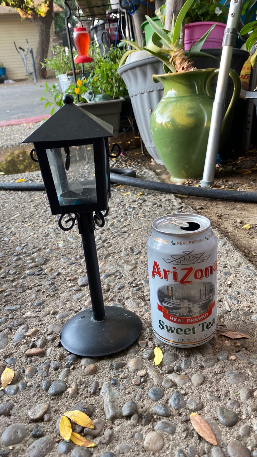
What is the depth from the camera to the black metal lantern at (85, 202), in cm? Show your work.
Opposite edges: (64, 95), (112, 354)
True span across the view ≈ 22.5 cm
Span in the image = √((112 − 64)² + (354 − 95)²) = 263 px
Focal length ≈ 290 px
Depth = focal length × true span / span in the image = 290 × 22.5 / 263 = 24.8 cm
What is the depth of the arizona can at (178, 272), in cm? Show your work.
Opposite edges: (183, 213), (183, 348)
True span across the view ≈ 11.4 cm
Span in the image = 348 − 213 = 135 px
Depth = focal length × true span / span in the image = 290 × 11.4 / 135 = 24.5 cm
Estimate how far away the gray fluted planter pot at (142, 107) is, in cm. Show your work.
Opposite edges: (125, 60), (162, 164)
True span across the view ≈ 33.0 cm
Span in the image = √((162 − 125)² + (164 − 60)²) = 110 px
Depth = focal length × true span / span in the image = 290 × 33.0 / 110 = 87.0 cm
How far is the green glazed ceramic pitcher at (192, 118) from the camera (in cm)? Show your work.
Opposite edges: (195, 70), (195, 179)
True span across the view ≈ 24.2 cm
Span in the image = 179 − 70 = 109 px
Depth = focal length × true span / span in the image = 290 × 24.2 / 109 = 64.4 cm
